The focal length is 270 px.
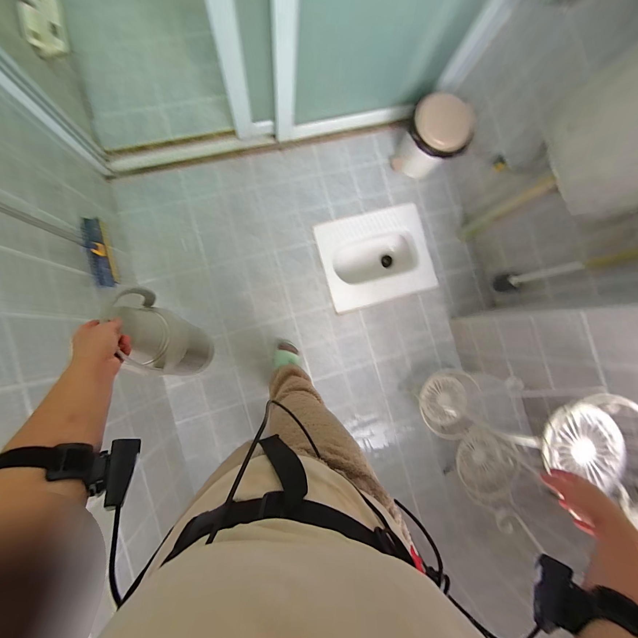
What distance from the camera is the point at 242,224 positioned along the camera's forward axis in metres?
1.20

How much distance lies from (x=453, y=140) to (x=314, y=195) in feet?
2.02

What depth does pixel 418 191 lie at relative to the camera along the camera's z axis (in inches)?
51.18

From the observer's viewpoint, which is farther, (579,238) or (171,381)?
(171,381)

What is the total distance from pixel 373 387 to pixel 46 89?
66.62 inches

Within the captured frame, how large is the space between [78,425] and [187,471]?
958 mm

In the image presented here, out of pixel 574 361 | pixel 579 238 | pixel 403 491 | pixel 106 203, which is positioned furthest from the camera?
pixel 403 491

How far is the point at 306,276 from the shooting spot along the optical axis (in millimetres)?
1238

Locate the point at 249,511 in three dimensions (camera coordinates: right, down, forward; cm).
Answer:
(-7.3, 20.0, 28.4)

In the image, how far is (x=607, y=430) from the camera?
658mm

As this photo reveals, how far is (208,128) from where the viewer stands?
1.22 m

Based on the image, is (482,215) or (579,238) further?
(482,215)

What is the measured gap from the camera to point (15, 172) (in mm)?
707

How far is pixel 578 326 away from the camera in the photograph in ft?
2.44

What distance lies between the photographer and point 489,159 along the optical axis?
1.13m

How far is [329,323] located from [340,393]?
0.32m

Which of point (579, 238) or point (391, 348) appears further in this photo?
point (391, 348)

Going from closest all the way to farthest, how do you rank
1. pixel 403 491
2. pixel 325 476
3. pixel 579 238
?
pixel 325 476 < pixel 579 238 < pixel 403 491

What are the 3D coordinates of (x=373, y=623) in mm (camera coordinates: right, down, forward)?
(29, 165, 147)

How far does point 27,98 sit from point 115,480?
1.16 m

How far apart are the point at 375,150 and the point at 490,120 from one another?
46.3cm

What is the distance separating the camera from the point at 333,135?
128.2cm

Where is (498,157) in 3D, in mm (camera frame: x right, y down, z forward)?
(720, -646, 1092)
